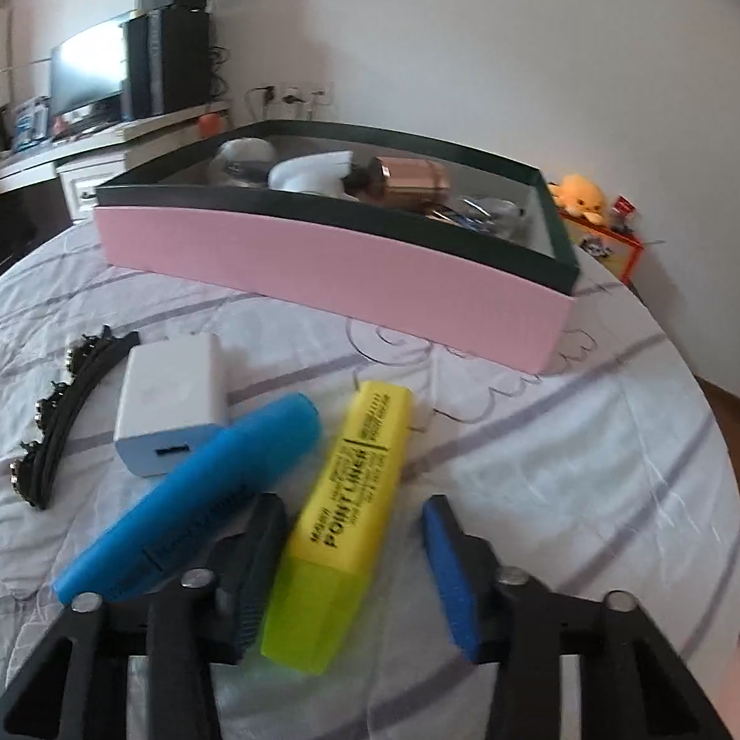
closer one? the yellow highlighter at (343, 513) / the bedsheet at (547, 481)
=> The yellow highlighter
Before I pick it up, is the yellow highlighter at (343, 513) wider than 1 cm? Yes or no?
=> Yes
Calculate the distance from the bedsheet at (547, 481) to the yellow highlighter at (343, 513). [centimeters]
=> ~8.0 cm
